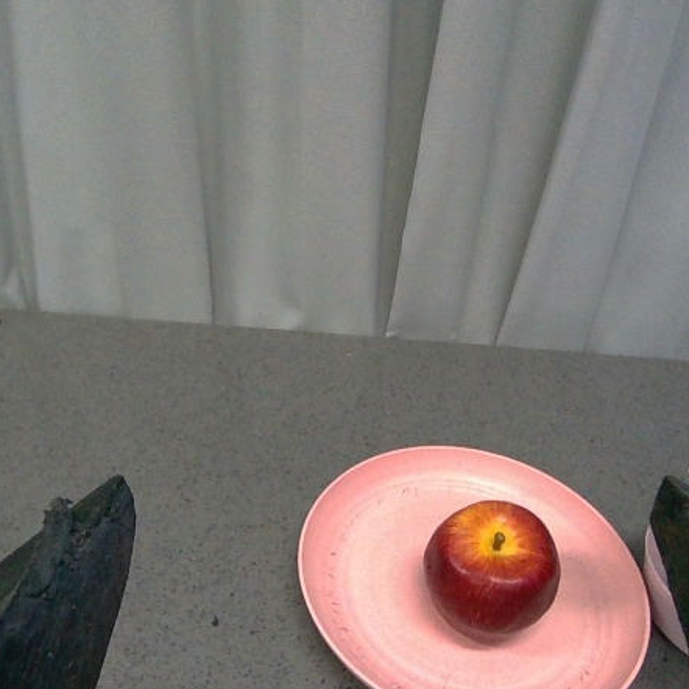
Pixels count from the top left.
object width the apple: 8.0 cm
